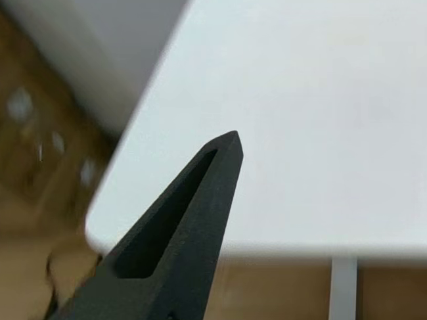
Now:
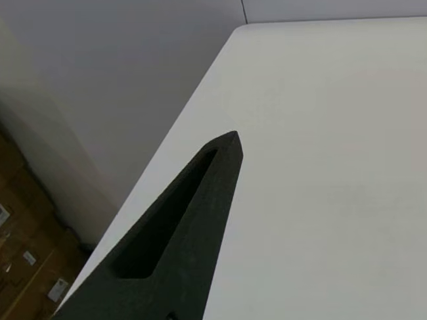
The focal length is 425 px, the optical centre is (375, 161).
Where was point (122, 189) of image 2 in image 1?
[136, 76]
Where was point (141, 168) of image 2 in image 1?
[152, 55]
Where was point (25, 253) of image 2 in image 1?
[53, 135]
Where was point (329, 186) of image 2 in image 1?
[343, 72]
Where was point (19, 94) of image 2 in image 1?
out of view
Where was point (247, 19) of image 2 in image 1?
out of view
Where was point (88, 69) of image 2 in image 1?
out of view
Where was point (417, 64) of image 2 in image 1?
out of view
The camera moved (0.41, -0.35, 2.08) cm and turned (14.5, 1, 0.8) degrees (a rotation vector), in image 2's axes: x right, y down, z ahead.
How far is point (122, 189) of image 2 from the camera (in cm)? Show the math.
Same point in image 1: (136, 76)
Lens distortion: small
Without the rotation = (136, 76) rotated by (-14.5, -1, -0.8) degrees = (130, 188)
Parallax in x = 130 - 122 = 8 px, too small to triangulate
Depth by eye: about 90.7 cm
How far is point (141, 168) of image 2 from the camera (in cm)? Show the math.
Same point in image 1: (152, 55)
Lens distortion: small
Without the rotation = (152, 55) rotated by (-14.5, -1, -0.8) degrees = (148, 167)
Parallax in x = 148 - 141 = 7 px, too small to triangulate
Depth by eye: about 86.5 cm
